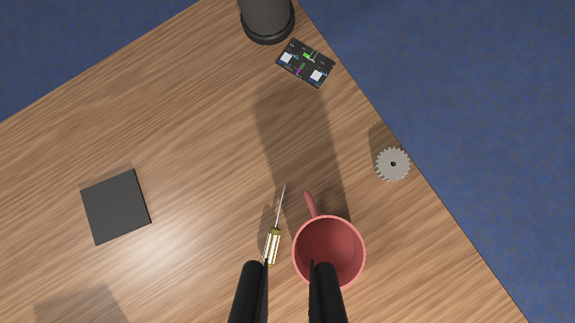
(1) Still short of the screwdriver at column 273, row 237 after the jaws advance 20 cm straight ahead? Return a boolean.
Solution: True
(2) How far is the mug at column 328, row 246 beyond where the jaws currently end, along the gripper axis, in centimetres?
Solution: Approximately 31.6 cm
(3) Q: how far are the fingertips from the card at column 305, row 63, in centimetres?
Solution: Approximately 44.3 cm
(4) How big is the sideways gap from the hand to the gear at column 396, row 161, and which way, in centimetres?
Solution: 15.4 cm to the right
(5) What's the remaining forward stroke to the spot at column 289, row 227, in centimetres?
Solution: Approximately 33.3 cm
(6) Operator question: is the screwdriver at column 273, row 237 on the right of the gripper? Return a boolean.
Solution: False
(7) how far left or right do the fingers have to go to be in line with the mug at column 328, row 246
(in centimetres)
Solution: 5.5 cm to the right
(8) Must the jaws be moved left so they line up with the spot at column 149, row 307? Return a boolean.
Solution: True
